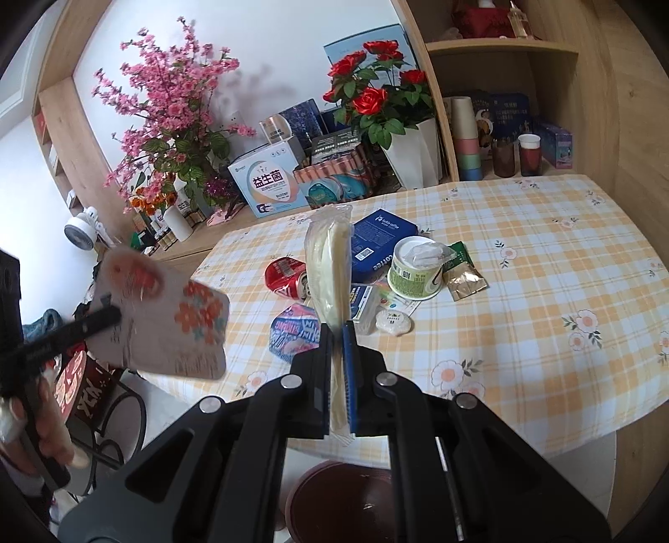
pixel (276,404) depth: 2.5 inches
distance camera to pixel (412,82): 18.8 inches
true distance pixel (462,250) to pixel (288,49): 37.5 inches
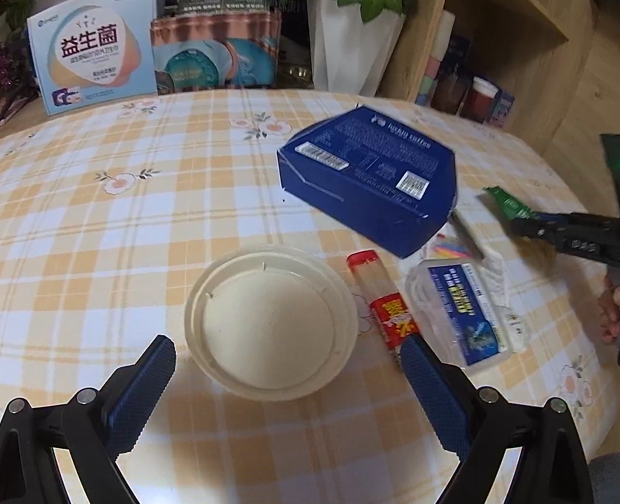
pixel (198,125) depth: 11.3 inches
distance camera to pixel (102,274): 6.1 inches
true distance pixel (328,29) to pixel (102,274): 18.3 inches
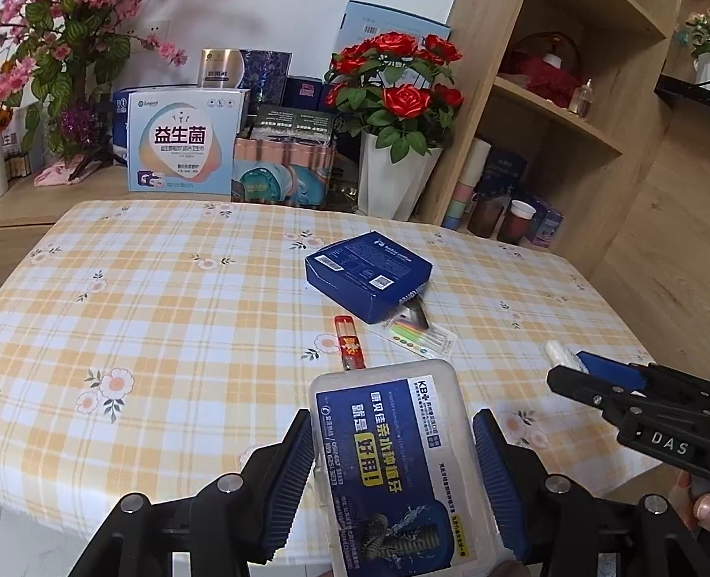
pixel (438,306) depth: 19.9 inches
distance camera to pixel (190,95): 23.6 inches
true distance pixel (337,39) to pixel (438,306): 28.3 inches
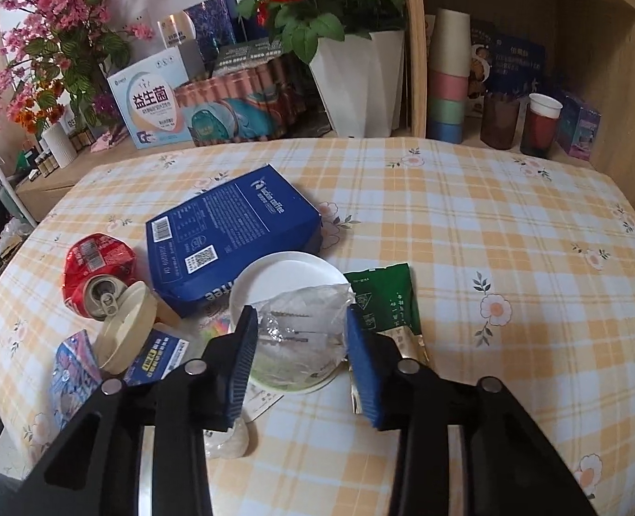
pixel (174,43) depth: 19.3 inches
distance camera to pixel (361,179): 13.2 inches
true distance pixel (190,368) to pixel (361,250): 8.0 inches
